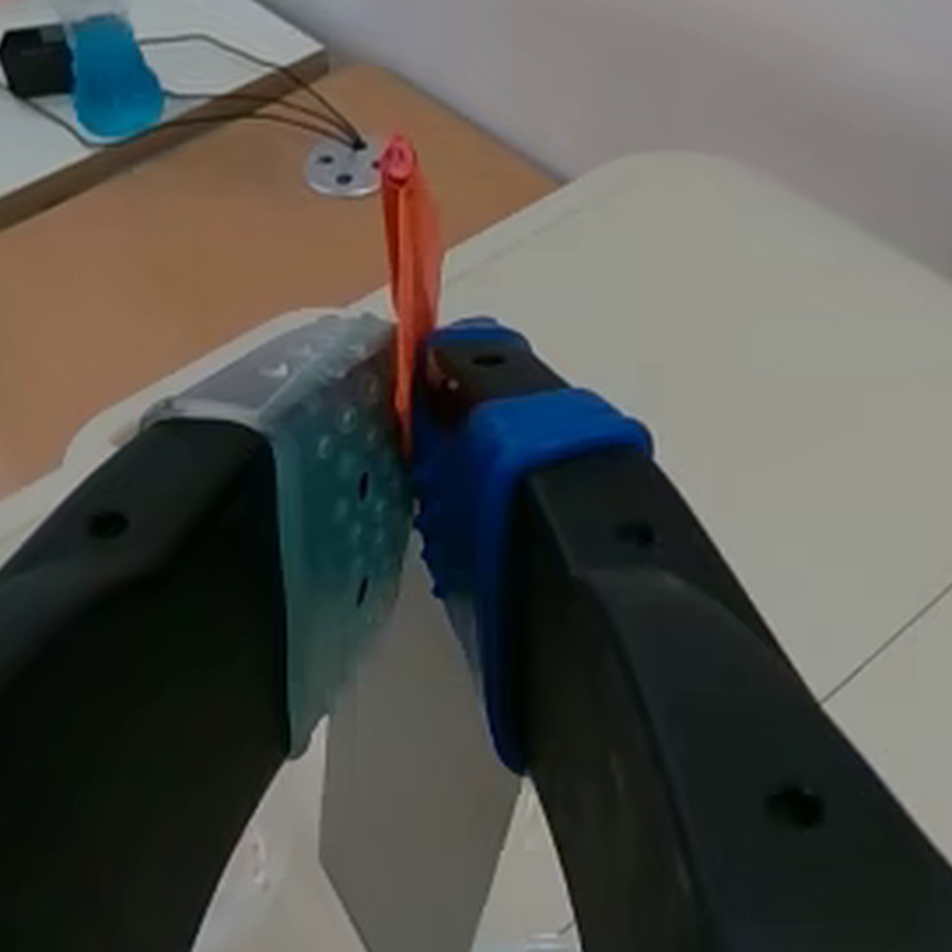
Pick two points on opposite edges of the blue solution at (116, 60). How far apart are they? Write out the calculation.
Real span ≈ 9.4 cm
Opposite edges: (114, 15), (120, 137)
Span in pixels = √((120 − 114)² + (137 − 15)²) = 122 px
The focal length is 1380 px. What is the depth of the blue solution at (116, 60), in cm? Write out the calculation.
Depth = focal length × real span / span in pixels = 1380 × 9.4 / 122 = 106.3 cm
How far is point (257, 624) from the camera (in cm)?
10.1
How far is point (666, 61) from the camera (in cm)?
88.2
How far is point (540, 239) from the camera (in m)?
0.64
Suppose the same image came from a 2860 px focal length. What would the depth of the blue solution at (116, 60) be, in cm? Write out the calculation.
Depth = focal length × real span / span in pixels = 2860 × 9.4 / 122 = 220.4 cm
